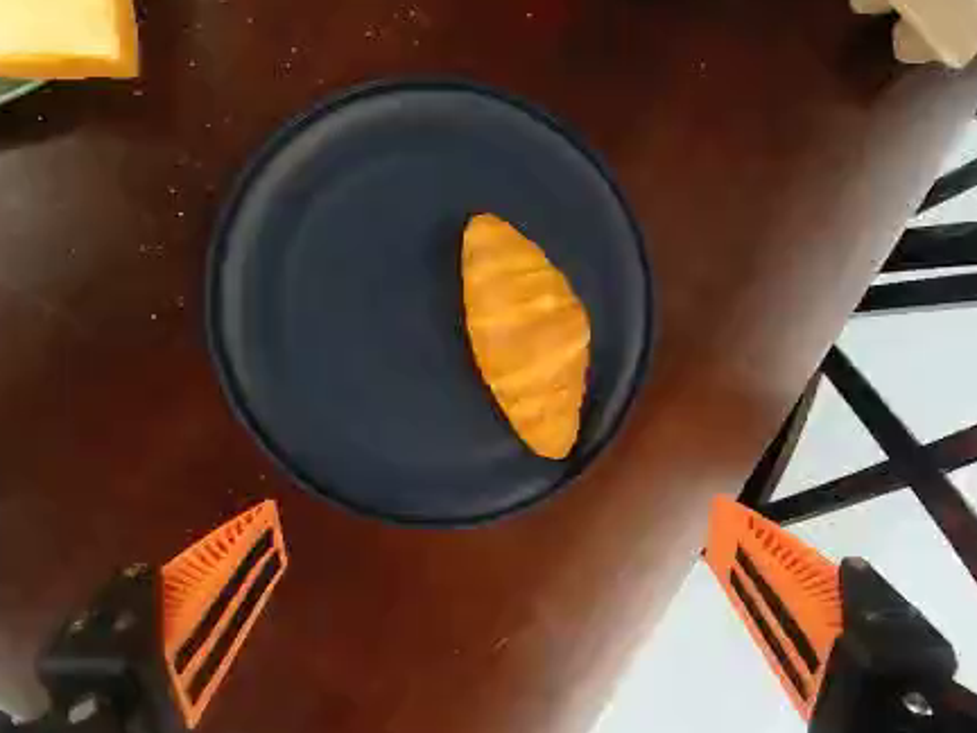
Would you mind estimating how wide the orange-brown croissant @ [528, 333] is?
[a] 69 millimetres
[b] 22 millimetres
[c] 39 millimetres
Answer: a
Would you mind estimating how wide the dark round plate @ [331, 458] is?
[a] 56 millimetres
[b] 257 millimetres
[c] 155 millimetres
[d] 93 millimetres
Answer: b
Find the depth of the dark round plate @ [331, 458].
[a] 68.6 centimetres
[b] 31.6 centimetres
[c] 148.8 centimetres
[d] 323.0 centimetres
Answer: b
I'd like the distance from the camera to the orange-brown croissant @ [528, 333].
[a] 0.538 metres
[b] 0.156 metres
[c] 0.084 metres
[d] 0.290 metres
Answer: d
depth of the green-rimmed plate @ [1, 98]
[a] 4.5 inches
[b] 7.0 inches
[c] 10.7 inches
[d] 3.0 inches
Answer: c
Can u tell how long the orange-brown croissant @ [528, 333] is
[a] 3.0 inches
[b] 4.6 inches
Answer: b
